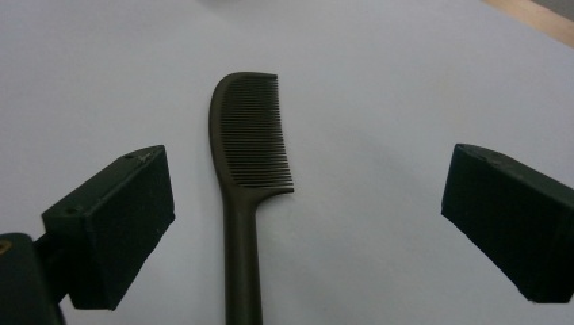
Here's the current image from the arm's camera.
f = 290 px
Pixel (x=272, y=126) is 0.0 centimeters above the tabletop.
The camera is 18.0 centimeters above the tabletop.
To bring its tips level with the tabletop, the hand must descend 7.8 centimeters.
